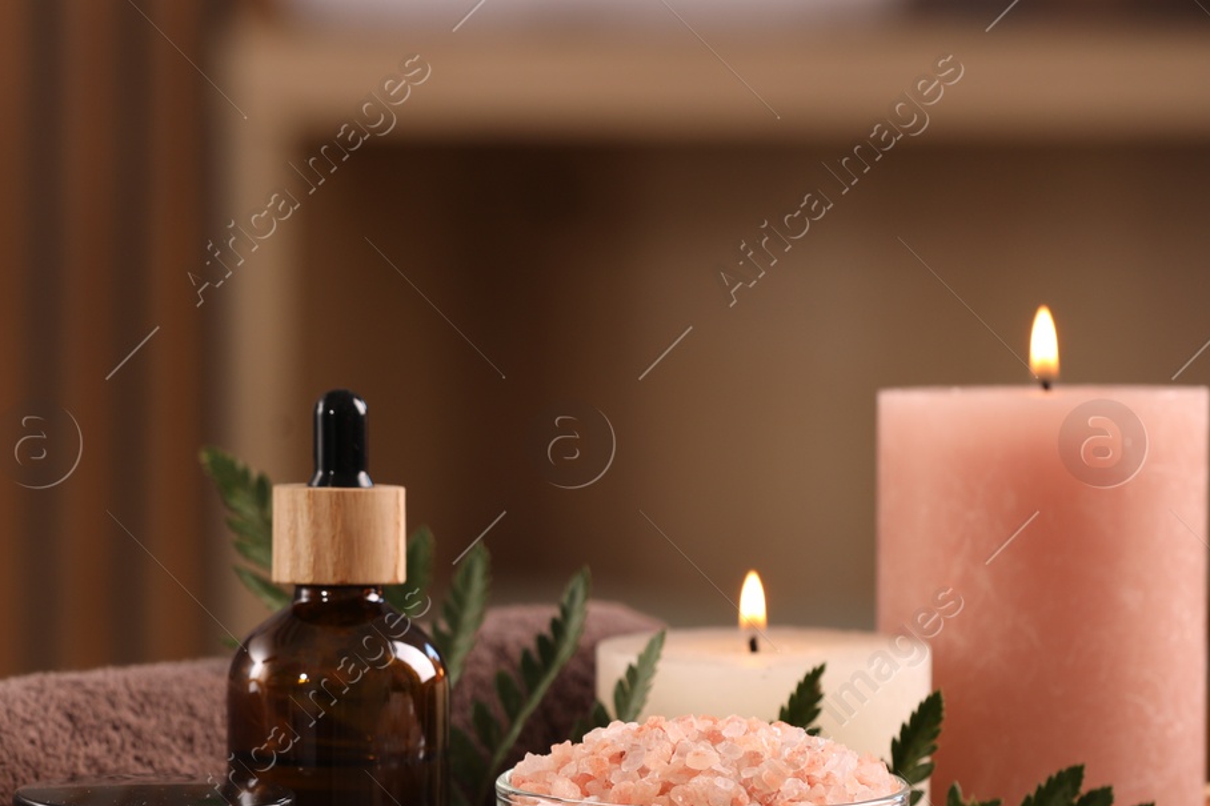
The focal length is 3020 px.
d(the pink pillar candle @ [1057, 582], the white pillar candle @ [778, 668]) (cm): 6
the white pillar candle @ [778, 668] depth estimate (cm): 61
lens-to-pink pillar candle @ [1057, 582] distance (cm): 62
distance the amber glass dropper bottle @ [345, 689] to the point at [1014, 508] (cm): 15
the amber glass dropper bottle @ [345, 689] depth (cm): 59
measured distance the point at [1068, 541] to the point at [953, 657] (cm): 3
